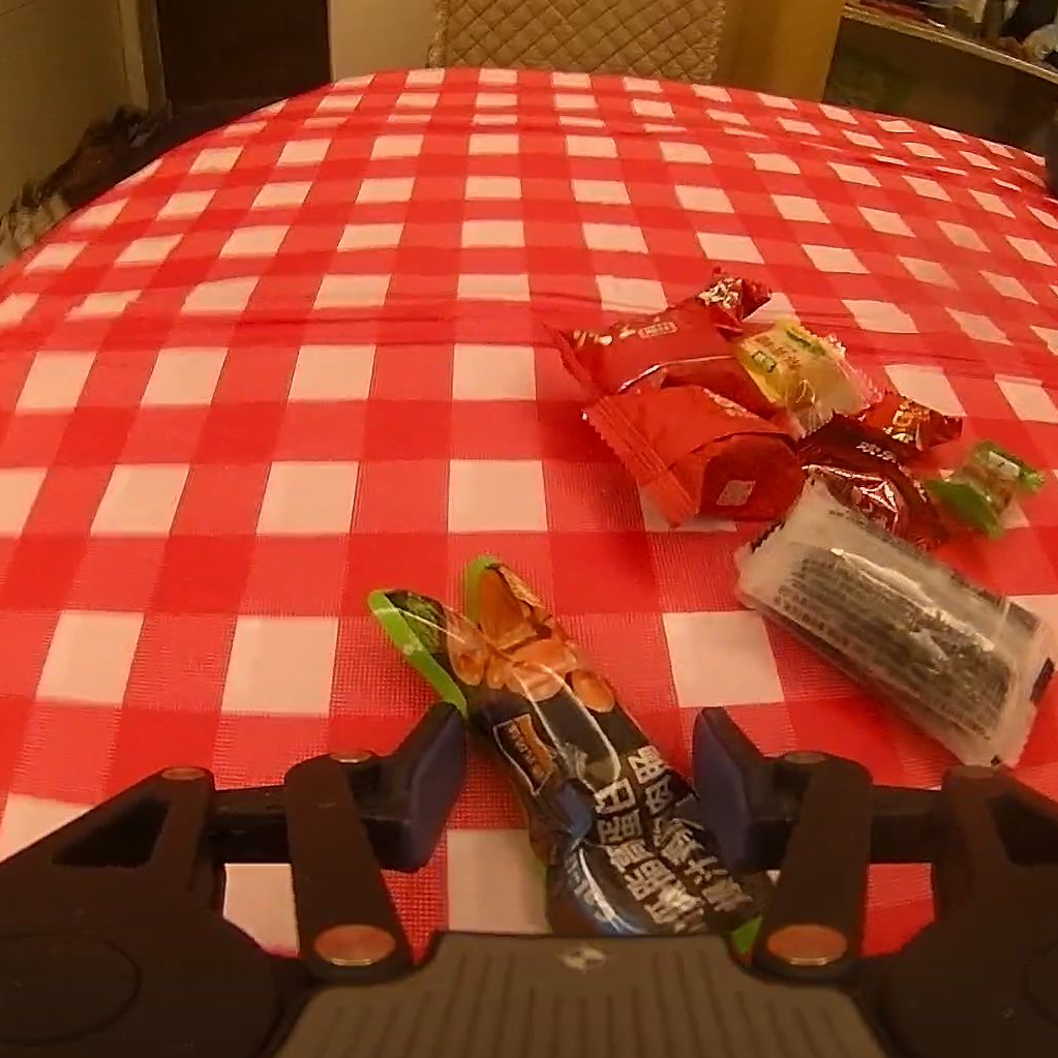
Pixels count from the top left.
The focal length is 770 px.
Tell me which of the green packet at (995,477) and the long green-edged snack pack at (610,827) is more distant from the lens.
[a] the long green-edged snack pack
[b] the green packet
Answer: [b]
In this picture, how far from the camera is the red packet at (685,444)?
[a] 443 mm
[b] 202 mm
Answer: [b]
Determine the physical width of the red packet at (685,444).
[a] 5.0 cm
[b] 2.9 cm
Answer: [a]
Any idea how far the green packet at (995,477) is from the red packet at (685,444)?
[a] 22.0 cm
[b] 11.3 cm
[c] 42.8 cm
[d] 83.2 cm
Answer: [b]
